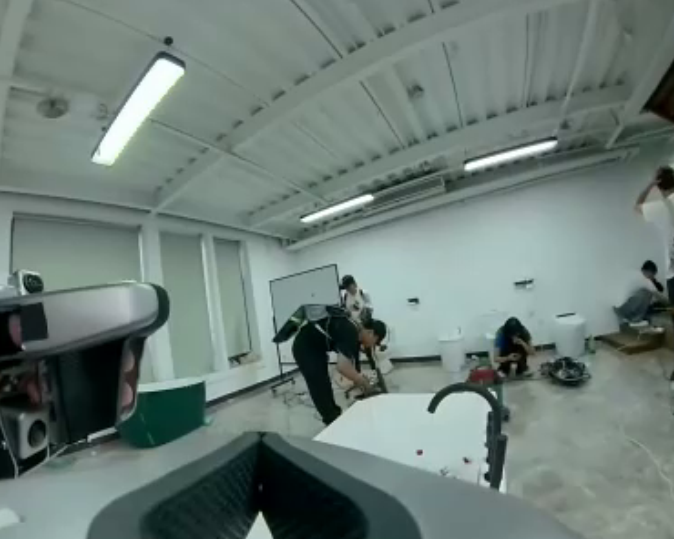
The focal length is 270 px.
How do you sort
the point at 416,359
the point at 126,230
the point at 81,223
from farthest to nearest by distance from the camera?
the point at 416,359
the point at 126,230
the point at 81,223

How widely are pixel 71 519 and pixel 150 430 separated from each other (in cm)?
128.2

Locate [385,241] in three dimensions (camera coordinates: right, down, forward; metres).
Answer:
(0.892, -0.521, 5.165)

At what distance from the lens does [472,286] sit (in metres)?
4.50

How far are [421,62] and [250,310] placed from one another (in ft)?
13.78

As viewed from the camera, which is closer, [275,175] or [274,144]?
[274,144]

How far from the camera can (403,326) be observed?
490.7cm

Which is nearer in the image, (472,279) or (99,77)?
(99,77)

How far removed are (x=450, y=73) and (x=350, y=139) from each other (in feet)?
4.14

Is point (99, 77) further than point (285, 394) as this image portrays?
No

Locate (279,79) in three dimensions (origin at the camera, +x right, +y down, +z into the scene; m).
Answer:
(-0.391, -1.557, 1.992)

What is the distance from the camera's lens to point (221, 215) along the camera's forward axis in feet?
13.43

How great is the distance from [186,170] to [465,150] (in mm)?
3687

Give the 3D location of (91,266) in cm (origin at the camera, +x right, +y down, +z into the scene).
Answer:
(-290.5, -10.2, 247.9)

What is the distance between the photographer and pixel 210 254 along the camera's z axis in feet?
13.29

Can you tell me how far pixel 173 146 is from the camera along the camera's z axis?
2.35 m

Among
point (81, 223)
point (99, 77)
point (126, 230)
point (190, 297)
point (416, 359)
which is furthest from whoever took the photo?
point (416, 359)

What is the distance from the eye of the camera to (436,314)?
4691mm

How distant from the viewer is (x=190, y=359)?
3.42 m

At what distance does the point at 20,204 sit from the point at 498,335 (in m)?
5.73

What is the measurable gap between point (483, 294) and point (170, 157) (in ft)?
15.80

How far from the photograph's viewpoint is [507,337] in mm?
3046

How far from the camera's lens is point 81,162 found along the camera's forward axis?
1.96 m
